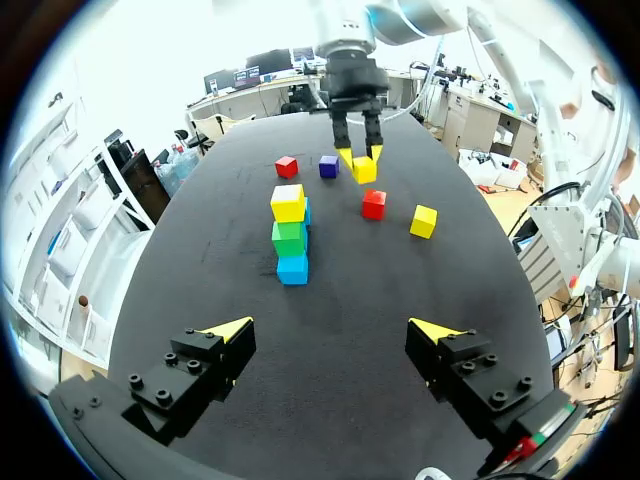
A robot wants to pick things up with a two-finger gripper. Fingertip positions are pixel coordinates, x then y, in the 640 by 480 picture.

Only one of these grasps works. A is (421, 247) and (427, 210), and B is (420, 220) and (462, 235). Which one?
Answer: A

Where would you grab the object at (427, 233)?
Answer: [[405, 220], [438, 231]]

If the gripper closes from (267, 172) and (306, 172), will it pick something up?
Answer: Yes

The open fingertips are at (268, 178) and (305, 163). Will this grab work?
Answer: Yes

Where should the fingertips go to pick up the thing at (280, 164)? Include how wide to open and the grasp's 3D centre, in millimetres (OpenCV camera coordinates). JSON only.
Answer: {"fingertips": [[274, 179], [298, 163]], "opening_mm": 66, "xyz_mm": [-84, -146, 392]}

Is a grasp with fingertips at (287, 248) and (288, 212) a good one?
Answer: No

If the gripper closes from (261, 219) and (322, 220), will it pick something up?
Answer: Yes

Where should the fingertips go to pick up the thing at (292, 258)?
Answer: [[265, 229], [312, 228]]

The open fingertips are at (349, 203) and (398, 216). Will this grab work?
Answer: Yes

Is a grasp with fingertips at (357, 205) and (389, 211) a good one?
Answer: Yes

